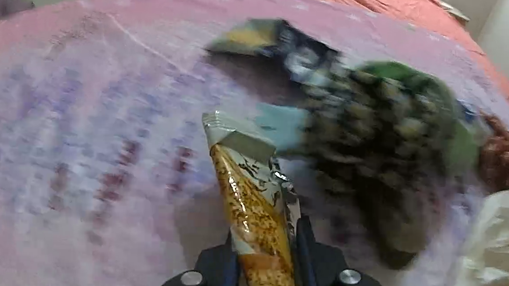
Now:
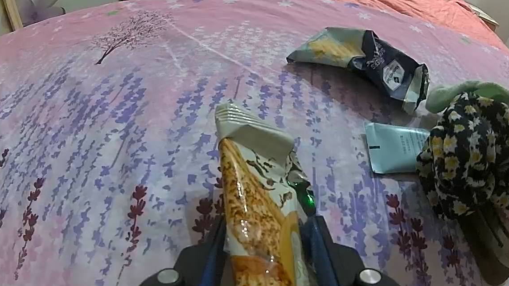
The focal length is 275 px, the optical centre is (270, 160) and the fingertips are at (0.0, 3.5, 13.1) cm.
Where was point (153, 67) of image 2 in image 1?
[90, 62]
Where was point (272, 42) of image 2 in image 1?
[196, 34]
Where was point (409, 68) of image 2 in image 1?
[321, 53]
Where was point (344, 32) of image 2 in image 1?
[262, 22]
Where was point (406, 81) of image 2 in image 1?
[318, 65]
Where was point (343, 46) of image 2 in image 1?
[257, 35]
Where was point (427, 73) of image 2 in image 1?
[339, 57]
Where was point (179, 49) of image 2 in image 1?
[115, 44]
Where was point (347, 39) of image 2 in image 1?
[262, 28]
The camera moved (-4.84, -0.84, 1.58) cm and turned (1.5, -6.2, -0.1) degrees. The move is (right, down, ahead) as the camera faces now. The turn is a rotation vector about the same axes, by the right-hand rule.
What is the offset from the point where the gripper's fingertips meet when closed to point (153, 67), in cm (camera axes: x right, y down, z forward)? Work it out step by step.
Same point in image 1: (90, 62)
Lens distortion: too large to triangulate
Depth by eye ≈ 21.6 cm
Right of the camera ≈ -10.4 cm
Down from the camera ≈ -8.1 cm
Offset = (right, down, depth) - fingertips = (-10.4, -8.1, 21.6) - (0.0, 3.5, 13.1) = (-10.4, -11.6, 8.5) cm
Is that point where the fingertips would close? no
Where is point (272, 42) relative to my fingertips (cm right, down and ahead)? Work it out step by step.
Same point in image 1: (196, 34)
Lens distortion: too large to triangulate
Depth by eye ≈ 24.6 cm
Right of the camera ≈ 0.1 cm
Down from the camera ≈ -11.3 cm
Offset = (right, down, depth) - fingertips = (0.1, -11.3, 24.6) - (0.0, 3.5, 13.1) = (0.1, -14.8, 11.5) cm
Is that point where the fingertips would close? no
